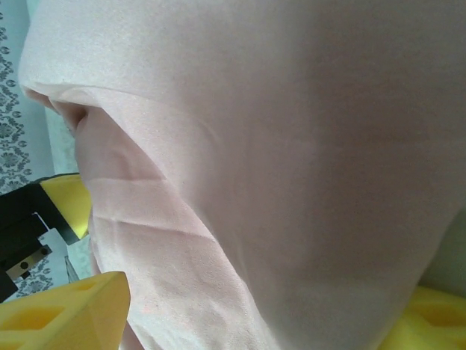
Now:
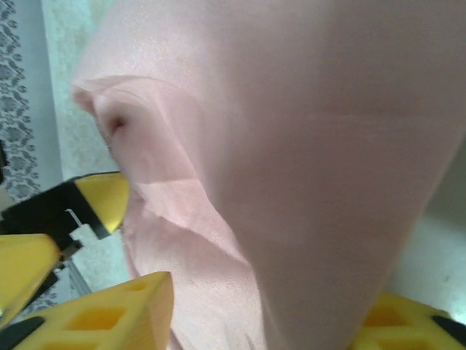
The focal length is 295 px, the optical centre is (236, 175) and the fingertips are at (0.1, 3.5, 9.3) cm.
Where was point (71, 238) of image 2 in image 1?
[40, 243]
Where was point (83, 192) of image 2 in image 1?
[48, 194]
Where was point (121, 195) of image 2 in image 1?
[87, 196]
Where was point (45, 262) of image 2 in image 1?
out of view
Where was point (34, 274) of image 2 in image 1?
out of view
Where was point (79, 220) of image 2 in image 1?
[46, 223]
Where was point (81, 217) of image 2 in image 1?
[47, 220]
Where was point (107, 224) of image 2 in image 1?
[76, 224]
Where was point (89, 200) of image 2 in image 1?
[55, 202]
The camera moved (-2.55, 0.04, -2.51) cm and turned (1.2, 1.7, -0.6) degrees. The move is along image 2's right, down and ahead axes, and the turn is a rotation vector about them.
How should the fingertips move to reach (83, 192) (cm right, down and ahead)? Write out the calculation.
Same point in image 1: (48, 194)
Lens distortion: small
With the camera's turn undone = (48, 194) rotated by (-1.2, -1.7, 0.6) degrees = (35, 199)
Disparity in x = 35 - 83 = -48 px
Pixels from centre = 35 - 236 = -201 px
Depth = (focal length × move right - pixels from centre × move ahead) / disparity = (295 × (-2.55) - (-201) × (-2.51)) / (-48) = (-752.25 - 504.51) / (-48) = -1256.76 / (-48) = 26.2 cm
Right of the camera = (x - centre x) × depth / focal length = (83 - 236) × 26.2 / 295 = -13.6 cm
Down from the camera = (y - centre y) × depth / focal length = (192 - 175) × 26.2 / 295 = 1.5 cm
From the fingertips = (right, down, depth) - fingertips = (-13.6, 1.5, 26.2) - (0.1, 3.5, 9.3) = (-13.7, -2.0, 16.9) cm
Between the fingers? no
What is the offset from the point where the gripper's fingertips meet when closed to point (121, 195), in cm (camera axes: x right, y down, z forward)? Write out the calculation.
Same point in image 1: (87, 196)
Lens distortion: small
With the camera's turn undone = (87, 196) rotated by (-1.2, -1.7, 0.6) degrees = (75, 201)
Disparity in x = 75 - 121 = -46 px
Pixels from centre = 75 - 236 = -161 px
Depth = (focal length × move right - pixels from centre × move ahead) / disparity = (295 × (-2.55) - (-161) × (-2.51)) / (-46) = (-752.25 - 404.11) / (-46) = -1156.36 / (-46) = 25.1 cm
Right of the camera = (x - centre x) × depth / focal length = (121 - 236) × 25.1 / 295 = -9.8 cm
Down from the camera = (y - centre y) × depth / focal length = (195 - 175) × 25.1 / 295 = 1.7 cm
From the fingertips = (right, down, depth) - fingertips = (-9.8, 1.7, 25.1) - (0.1, 3.5, 9.3) = (-9.9, -1.8, 15.8) cm
Between the fingers? no
